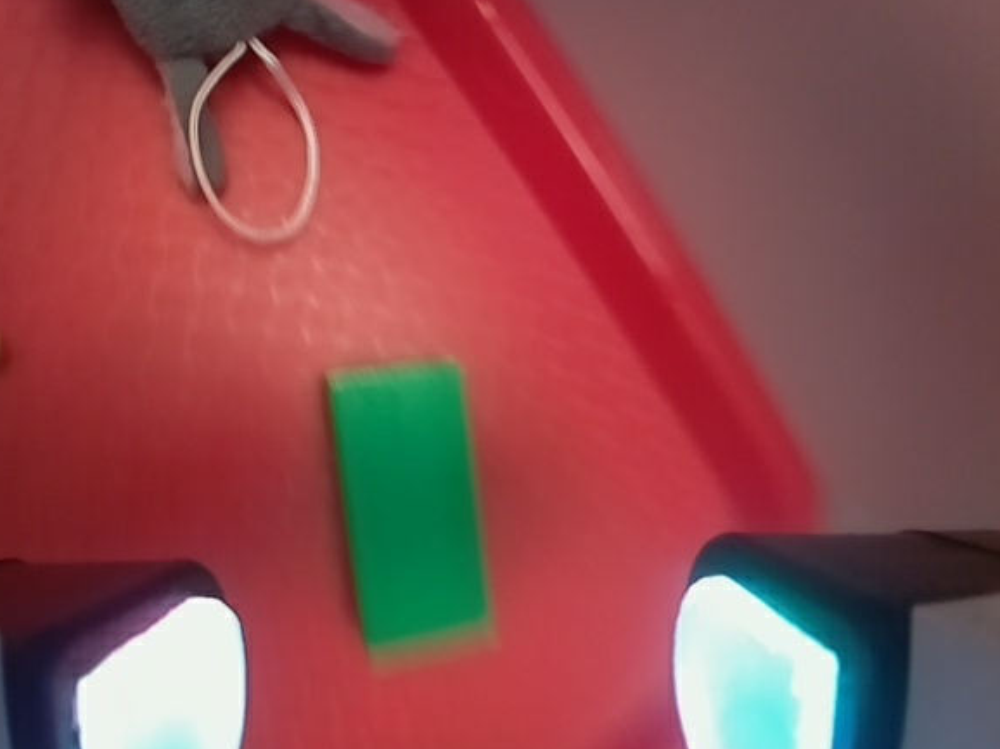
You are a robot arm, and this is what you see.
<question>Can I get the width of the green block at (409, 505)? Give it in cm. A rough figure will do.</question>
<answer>3 cm</answer>
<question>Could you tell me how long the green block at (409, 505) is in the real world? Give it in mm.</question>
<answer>75 mm</answer>
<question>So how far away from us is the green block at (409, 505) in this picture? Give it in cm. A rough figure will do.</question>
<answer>14 cm</answer>
